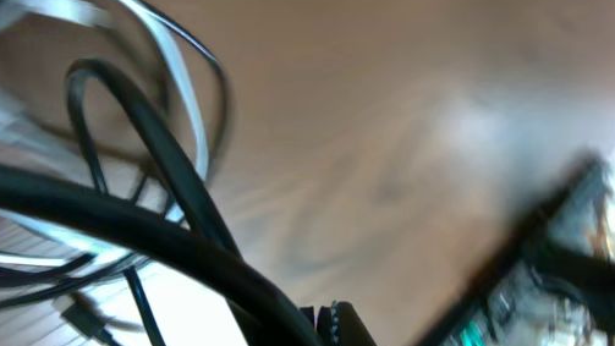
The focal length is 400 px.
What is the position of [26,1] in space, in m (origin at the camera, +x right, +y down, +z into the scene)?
(-0.119, -0.073, 0.172)

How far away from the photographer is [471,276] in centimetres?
40.7

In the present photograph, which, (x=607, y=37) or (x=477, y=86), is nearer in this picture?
(x=477, y=86)

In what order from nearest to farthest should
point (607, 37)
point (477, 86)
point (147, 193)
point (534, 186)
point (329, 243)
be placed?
point (147, 193), point (329, 243), point (477, 86), point (534, 186), point (607, 37)

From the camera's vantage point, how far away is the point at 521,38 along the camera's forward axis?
401 mm

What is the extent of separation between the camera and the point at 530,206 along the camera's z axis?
1.511 feet

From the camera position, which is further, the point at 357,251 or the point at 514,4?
the point at 514,4

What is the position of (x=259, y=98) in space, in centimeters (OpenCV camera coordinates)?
(-2.8, -4.5, 24.1)

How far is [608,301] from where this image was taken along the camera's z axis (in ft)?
1.162

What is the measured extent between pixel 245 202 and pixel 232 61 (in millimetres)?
83

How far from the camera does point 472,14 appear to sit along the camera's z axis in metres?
0.349

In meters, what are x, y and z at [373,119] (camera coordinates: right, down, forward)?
(0.049, -0.040, 0.297)

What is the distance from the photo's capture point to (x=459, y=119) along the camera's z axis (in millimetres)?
358

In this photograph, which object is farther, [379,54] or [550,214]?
[550,214]

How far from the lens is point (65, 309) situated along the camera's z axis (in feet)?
0.640

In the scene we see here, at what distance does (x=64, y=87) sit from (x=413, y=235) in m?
0.275

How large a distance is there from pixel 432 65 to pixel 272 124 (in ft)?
0.521

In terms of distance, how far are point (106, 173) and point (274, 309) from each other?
0.543ft

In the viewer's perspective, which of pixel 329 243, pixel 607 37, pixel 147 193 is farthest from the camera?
pixel 607 37

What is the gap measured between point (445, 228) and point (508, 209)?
0.366 feet

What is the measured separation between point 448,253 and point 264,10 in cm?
27.5

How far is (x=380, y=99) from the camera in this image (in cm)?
29.8

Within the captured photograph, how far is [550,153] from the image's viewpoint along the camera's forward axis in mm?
473
